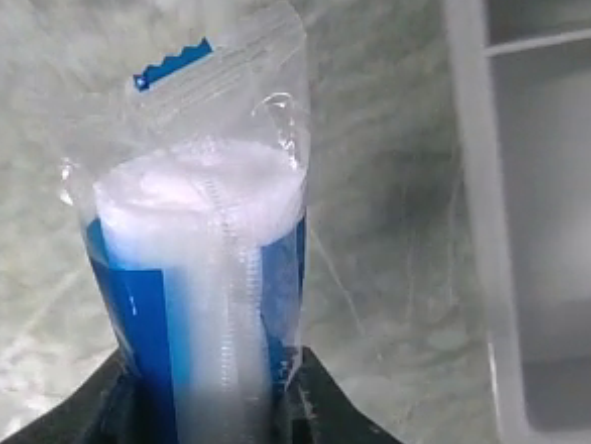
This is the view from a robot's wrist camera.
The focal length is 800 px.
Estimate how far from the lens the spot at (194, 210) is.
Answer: About 10.6 cm.
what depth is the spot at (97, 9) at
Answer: 18.6 cm, roughly.
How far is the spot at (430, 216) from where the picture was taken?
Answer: Approximately 19.3 cm.
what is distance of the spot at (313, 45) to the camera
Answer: The depth is 18.5 cm.
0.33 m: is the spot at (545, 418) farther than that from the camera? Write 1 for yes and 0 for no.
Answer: 0
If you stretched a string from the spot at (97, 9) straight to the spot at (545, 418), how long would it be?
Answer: It's about 13.7 cm.
